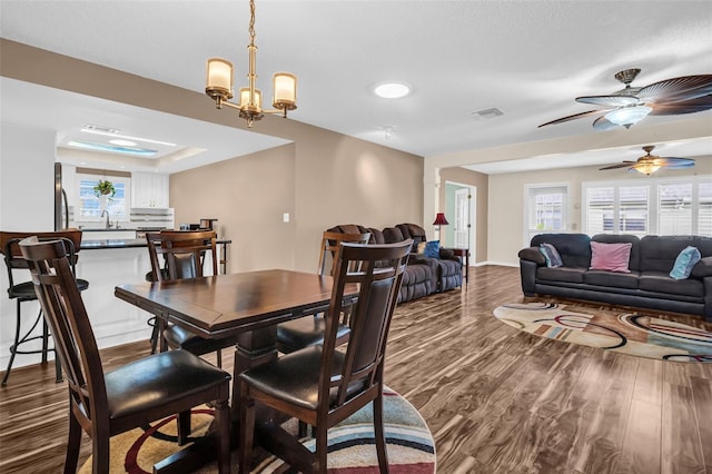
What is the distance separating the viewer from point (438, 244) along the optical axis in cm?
602

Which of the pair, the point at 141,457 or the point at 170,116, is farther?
the point at 170,116

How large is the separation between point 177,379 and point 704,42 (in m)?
4.01

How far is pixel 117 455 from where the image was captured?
66.4 inches

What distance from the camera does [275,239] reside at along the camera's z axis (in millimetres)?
4914

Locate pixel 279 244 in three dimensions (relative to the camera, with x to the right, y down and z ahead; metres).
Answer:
(-1.06, 0.10, 4.84)

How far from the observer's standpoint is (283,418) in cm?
195

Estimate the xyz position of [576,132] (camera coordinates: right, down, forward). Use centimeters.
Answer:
(324, -153, 509)

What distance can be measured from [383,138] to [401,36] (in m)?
2.94

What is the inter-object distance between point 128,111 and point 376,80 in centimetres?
242

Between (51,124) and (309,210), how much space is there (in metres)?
2.95

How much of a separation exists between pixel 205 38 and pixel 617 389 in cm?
384

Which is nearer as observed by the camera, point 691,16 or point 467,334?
point 691,16

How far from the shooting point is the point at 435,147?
6062 mm

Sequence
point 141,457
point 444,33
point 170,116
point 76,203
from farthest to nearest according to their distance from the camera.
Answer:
point 76,203
point 170,116
point 444,33
point 141,457

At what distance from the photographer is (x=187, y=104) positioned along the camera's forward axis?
353cm

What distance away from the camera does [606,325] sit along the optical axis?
3941 mm

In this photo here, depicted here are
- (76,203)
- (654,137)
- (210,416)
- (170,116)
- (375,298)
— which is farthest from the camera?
(76,203)

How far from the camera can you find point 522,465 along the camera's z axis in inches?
65.3

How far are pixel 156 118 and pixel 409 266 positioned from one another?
12.2 feet

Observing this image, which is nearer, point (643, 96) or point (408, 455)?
point (408, 455)

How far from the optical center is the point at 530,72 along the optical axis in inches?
121

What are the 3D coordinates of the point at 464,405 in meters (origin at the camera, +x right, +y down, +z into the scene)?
(0.69, 1.07, 2.19)
